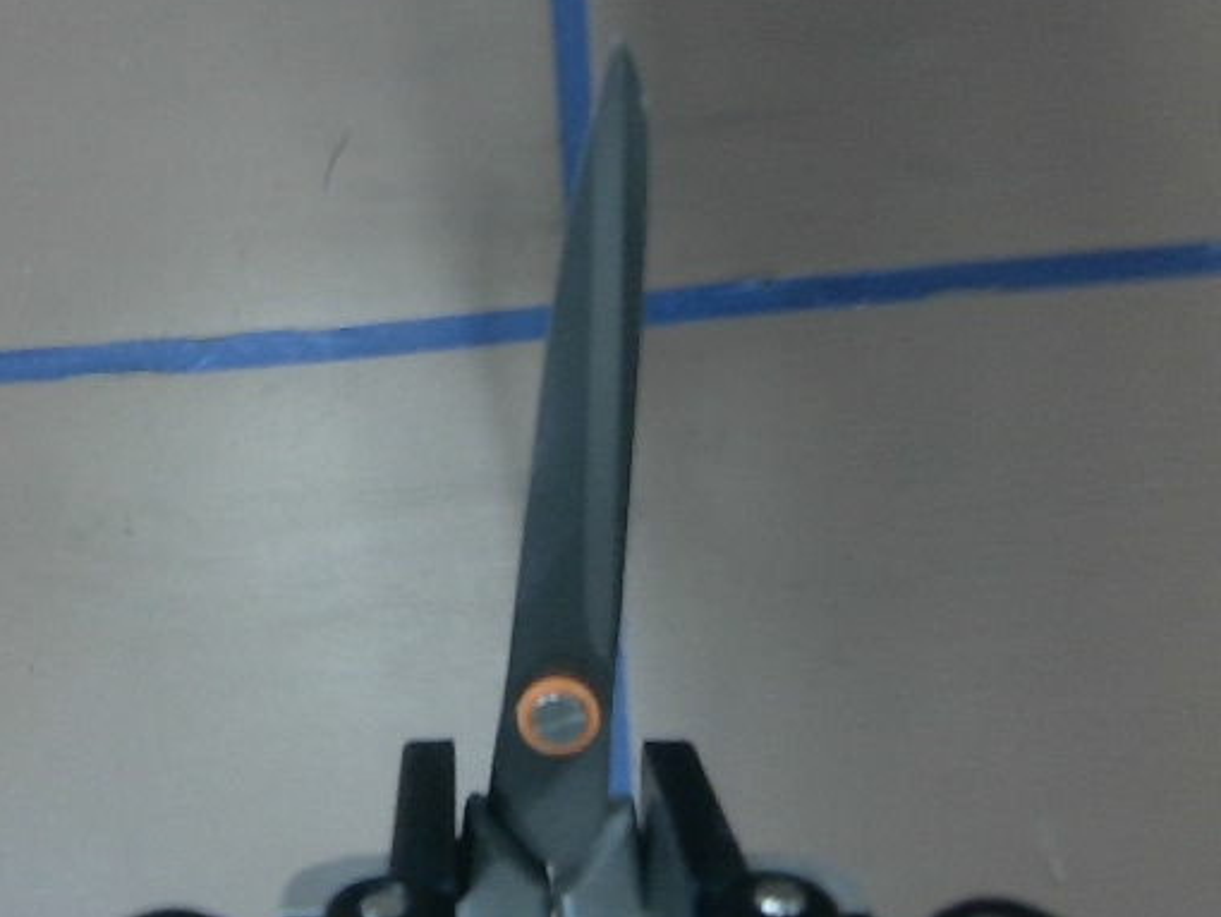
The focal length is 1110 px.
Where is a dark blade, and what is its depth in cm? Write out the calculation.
Pixel: (547, 800)
Edges: (534, 459), (627, 465)
Span in the image = √((627 − 534)² + (465 − 459)²) = 93 px
Physical span ≈ 1.2 cm
Depth = focal length × physical span / span in the image = 1110 × 1.2 / 93 = 14.3 cm
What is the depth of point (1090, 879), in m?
0.342
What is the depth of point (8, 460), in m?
0.327
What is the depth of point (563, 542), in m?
0.147
